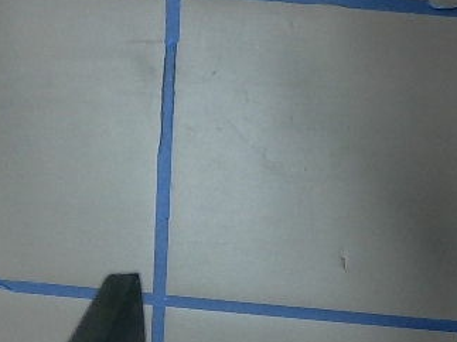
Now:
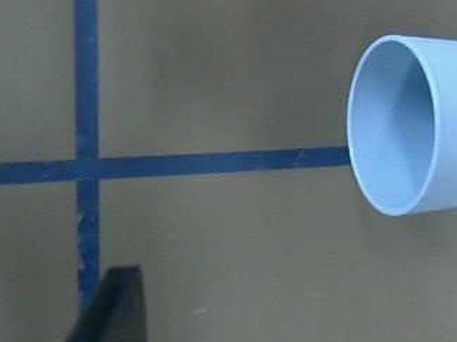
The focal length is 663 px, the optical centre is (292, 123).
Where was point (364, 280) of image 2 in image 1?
out of view
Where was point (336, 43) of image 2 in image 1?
out of view
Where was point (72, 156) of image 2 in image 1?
out of view
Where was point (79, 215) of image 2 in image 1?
out of view
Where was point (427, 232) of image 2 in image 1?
out of view
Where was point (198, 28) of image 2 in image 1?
out of view
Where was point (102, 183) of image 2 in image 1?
out of view
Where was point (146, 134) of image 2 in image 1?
out of view
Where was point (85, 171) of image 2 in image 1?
out of view
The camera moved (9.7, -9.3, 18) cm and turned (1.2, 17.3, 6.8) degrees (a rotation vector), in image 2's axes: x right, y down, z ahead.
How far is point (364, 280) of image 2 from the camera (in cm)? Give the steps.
In image 1: out of view, so can't triangulate
Depth ≈ 34.5 cm
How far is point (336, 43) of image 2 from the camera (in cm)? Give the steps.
In image 1: out of view, so can't triangulate
Depth ≈ 31.5 cm
